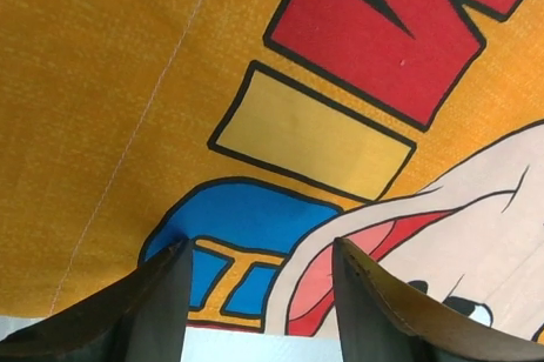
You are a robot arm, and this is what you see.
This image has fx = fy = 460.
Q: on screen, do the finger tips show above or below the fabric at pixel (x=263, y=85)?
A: below
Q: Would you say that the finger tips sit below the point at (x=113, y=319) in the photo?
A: no
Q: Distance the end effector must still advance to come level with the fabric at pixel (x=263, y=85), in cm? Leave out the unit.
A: 2.1
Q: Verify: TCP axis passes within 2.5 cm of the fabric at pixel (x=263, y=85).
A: no
